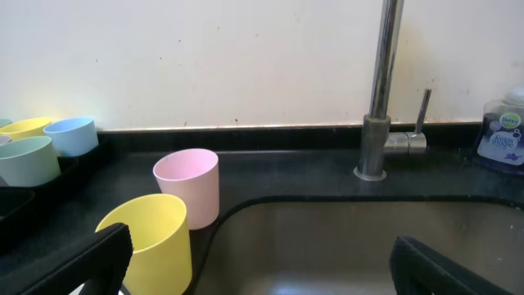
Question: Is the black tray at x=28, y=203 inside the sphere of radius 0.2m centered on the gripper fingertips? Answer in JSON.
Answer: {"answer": false}

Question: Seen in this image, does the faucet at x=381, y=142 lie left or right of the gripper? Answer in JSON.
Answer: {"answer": "right"}

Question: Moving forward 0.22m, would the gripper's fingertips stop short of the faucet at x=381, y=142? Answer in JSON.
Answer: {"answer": true}

